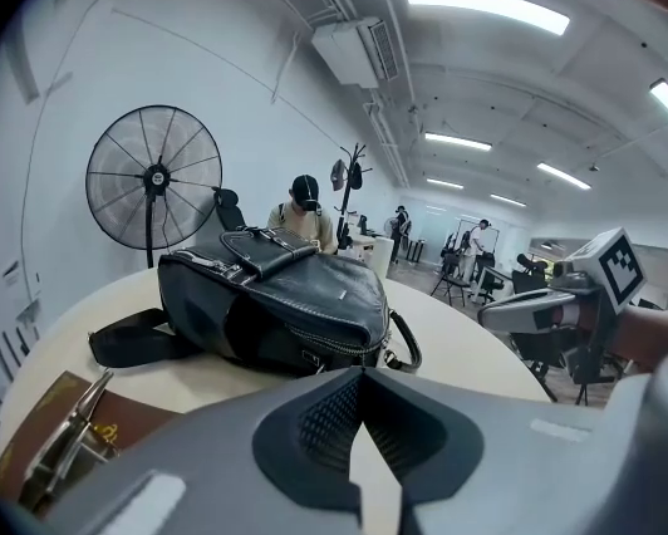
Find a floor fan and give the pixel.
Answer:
(152, 186)

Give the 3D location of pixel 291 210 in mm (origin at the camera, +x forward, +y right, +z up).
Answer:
(1393, -316, 426)

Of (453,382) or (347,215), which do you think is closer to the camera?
(453,382)

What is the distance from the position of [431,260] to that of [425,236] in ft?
2.244

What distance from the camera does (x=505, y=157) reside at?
276.0 centimetres

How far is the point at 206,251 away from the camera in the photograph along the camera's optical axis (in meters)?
0.218

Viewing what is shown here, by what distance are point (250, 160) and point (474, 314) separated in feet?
11.880

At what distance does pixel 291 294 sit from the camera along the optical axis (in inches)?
8.40

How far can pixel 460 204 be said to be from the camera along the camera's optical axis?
4414 mm

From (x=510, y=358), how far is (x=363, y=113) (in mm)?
4269

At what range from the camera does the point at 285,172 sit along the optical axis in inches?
79.71

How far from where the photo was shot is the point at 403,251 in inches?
190.64

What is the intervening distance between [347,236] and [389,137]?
2.712 metres

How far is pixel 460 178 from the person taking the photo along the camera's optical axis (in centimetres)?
433.5

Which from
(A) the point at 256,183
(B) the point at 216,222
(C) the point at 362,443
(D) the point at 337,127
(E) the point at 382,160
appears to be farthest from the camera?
(E) the point at 382,160

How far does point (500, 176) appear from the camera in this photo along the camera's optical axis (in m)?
3.407

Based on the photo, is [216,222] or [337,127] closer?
[216,222]

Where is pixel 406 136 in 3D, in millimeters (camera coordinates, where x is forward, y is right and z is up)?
(3447, 1462, 2846)
